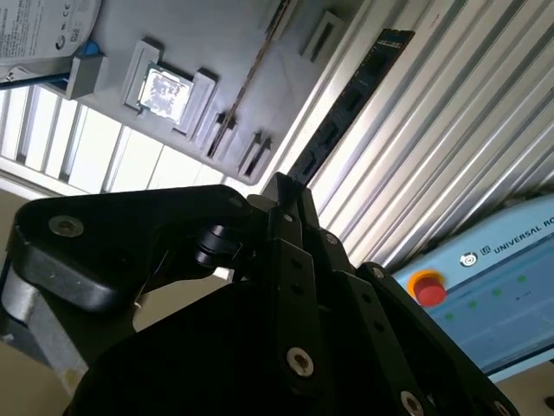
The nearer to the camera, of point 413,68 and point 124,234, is point 124,234.
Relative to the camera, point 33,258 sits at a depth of 64mm.
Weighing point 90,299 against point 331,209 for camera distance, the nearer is point 90,299.
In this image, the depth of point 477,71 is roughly 287mm.
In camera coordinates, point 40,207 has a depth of 72mm.
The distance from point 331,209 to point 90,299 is 298mm.
